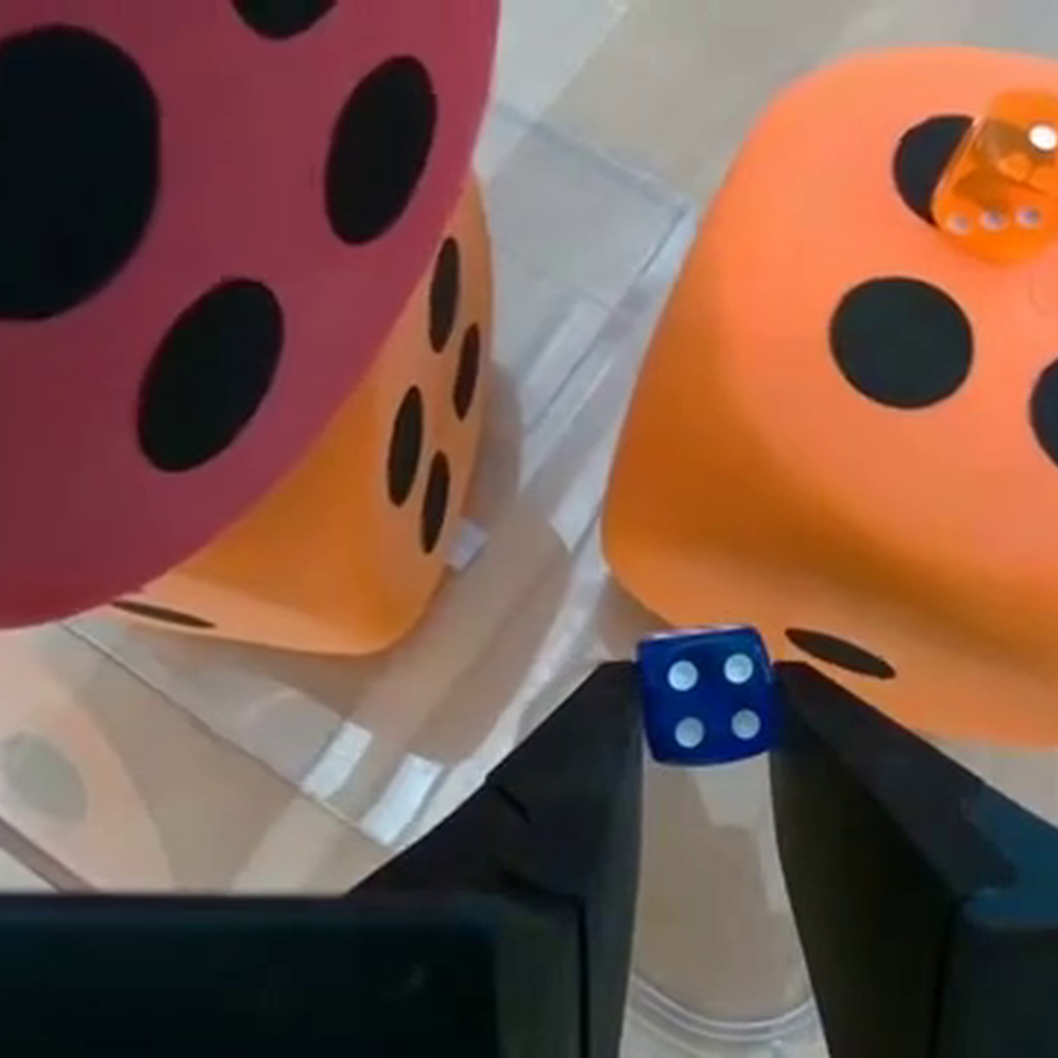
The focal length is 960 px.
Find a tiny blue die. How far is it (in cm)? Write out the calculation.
Position in the image: (706, 700)
Edges: (700, 630), (716, 765)
Size in the image = sqrt((716 - 700)**2 + (765 - 630)**2) = 136 px
Actual size ~ 1.4 cm
Distance = focal length * actual size / size in the image = 960 * 1.4 / 136 = 9.9 cm
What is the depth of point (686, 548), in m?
0.153
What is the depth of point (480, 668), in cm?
21.7
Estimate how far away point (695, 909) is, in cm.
20.1
